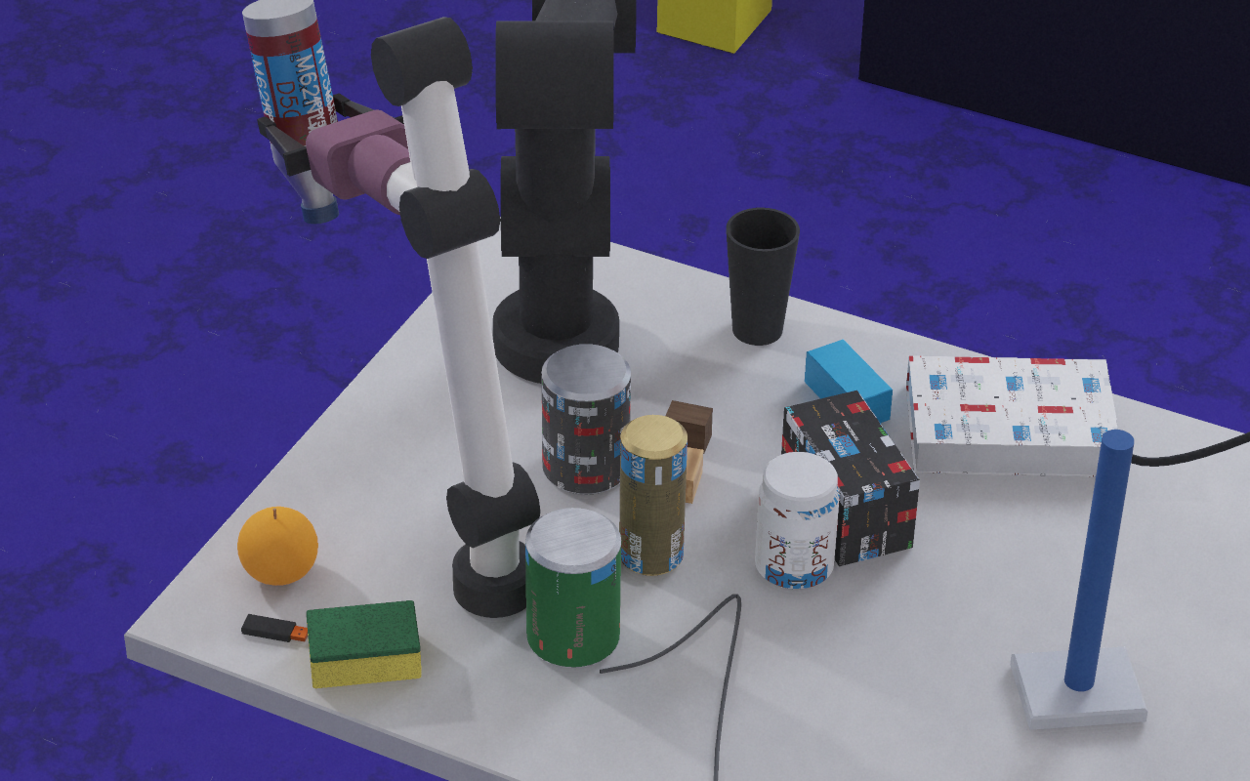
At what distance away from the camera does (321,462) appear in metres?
2.42

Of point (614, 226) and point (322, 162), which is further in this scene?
point (614, 226)

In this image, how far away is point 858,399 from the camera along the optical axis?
237.3 centimetres

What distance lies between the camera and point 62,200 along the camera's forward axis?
3.97 meters

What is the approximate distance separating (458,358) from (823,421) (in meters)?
0.35

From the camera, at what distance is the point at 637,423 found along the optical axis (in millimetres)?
2256

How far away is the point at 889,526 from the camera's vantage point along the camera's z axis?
2317 mm

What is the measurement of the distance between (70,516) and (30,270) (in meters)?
0.51

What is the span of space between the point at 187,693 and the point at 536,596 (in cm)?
113.8

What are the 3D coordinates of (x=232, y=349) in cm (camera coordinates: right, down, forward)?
(-51.4, -5.4, 371.9)

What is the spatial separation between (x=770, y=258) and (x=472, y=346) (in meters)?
0.41

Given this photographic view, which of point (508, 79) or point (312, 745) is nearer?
point (508, 79)

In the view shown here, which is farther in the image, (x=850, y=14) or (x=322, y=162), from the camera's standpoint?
(x=850, y=14)

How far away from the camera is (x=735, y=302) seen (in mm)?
2528

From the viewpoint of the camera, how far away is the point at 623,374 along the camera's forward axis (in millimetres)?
2341

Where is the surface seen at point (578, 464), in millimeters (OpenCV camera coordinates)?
(-39, 61, 2364)

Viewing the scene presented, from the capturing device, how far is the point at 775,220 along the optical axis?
99.25 inches
